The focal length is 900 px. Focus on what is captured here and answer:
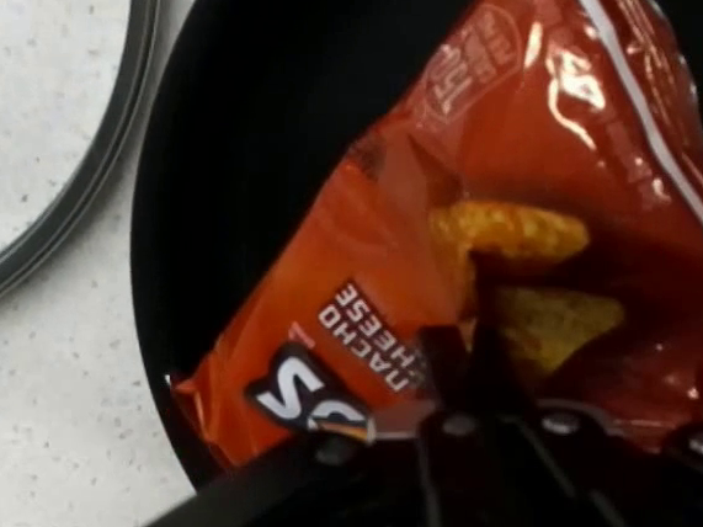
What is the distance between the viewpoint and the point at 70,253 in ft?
0.963

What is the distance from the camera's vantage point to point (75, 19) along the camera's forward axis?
0.266 m

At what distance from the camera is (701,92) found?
0.266 metres

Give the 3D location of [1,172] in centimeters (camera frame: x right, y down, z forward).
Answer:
(-11.2, -2.9, 28.4)

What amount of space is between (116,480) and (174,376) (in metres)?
0.108

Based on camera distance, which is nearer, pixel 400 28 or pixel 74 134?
pixel 400 28

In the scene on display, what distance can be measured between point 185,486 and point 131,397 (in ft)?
0.134

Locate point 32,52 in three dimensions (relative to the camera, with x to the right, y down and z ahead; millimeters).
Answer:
(-97, -64, 270)

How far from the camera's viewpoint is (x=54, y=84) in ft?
0.896

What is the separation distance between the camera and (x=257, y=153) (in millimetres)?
260

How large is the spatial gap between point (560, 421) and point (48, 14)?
0.206 metres

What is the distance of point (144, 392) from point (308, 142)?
111 millimetres

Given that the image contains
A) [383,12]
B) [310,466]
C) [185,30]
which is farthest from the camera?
[383,12]

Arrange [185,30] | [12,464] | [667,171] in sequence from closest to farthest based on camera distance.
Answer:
[667,171], [185,30], [12,464]

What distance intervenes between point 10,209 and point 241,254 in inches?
3.21

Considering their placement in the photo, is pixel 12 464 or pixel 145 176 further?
pixel 12 464

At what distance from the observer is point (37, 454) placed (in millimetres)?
322

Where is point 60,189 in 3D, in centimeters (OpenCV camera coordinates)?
(-9.4, -2.4, 28.5)

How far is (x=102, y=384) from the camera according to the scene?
0.311 meters

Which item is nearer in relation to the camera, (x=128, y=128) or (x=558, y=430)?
(x=558, y=430)

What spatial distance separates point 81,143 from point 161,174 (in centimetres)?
7.4

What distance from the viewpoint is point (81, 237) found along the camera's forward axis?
0.291 m

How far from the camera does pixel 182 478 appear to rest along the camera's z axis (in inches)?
12.78
